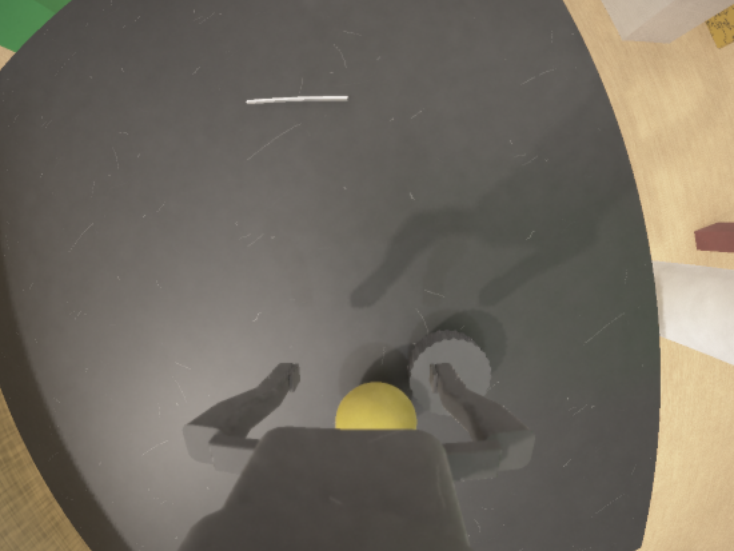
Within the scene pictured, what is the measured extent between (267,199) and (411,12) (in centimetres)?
15.5

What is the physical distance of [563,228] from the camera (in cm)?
19.7

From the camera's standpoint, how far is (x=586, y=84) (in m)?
0.187

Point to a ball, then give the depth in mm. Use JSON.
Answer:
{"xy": [375, 408], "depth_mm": 172}

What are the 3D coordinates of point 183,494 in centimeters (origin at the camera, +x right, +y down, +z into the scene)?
(-15.6, 17.9, 22.9)

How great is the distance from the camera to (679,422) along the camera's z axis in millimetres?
1126

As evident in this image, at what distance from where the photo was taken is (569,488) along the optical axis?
8.40 inches

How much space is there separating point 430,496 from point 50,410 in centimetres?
37.6

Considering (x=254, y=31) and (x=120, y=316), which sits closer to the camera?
(x=254, y=31)

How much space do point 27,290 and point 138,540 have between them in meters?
0.272

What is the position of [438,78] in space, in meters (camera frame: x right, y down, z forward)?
(0.042, -0.122, 0.192)

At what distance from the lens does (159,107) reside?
0.201m

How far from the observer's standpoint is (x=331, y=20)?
0.628 feet

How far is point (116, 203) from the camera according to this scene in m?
0.209

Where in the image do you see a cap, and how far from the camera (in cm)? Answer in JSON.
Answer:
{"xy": [454, 354], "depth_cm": 18.6}

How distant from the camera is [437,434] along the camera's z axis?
0.698 ft

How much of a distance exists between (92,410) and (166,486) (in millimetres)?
91
